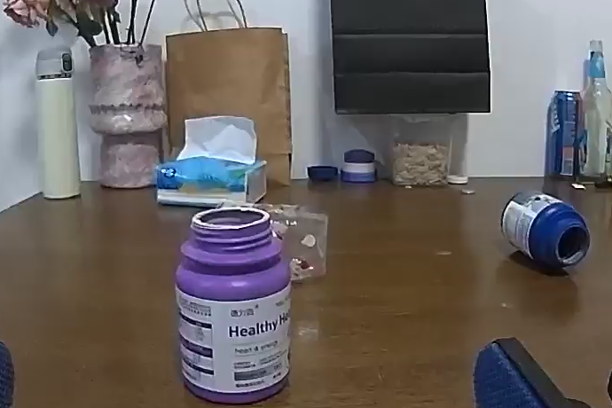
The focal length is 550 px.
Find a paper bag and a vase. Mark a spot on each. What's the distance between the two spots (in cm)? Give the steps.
Paper bag: pixel (218, 71), depth ≈ 90.4 cm
Vase: pixel (129, 98), depth ≈ 85.8 cm
Gap across the image ≈ 15.0 cm
Depth gap = 90.4 − 85.8 = 4.6 cm
Total distance = √(gap across the image² + depth gap²) = √(15.0² + 4.6²) = 15.7 cm
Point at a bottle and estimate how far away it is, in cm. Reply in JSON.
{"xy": [598, 111], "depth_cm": 86.1}
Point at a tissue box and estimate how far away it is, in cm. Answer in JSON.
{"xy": [208, 183], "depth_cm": 73.1}
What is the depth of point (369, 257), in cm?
52.4
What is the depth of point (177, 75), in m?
0.922
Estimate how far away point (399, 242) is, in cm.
56.7
